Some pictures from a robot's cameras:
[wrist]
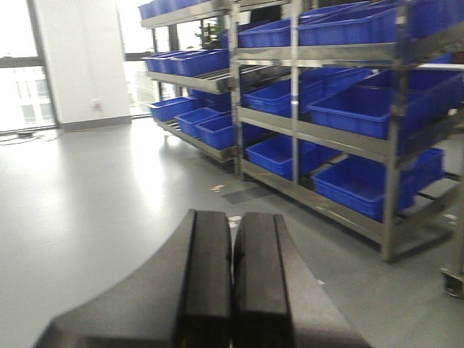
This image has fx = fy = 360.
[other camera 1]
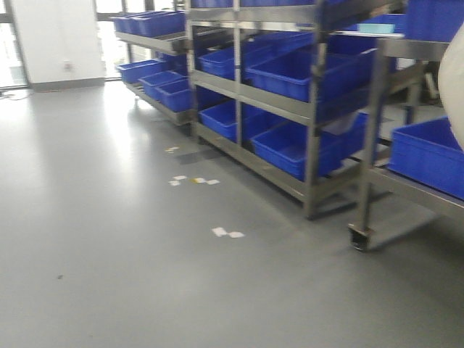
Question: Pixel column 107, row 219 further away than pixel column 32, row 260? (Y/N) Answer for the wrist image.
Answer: Y

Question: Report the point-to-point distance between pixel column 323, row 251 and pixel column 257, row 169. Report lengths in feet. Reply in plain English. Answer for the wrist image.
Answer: The real-world distance between pixel column 323, row 251 and pixel column 257, row 169 is approximately 2.0 feet.

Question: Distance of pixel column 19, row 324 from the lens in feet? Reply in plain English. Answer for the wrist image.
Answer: The camera depth at pixel column 19, row 324 is 4.4 feet.

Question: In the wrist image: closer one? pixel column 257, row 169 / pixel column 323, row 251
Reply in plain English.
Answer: Of the two, pixel column 257, row 169 and pixel column 323, row 251, the one nearest the camera is pixel column 323, row 251.

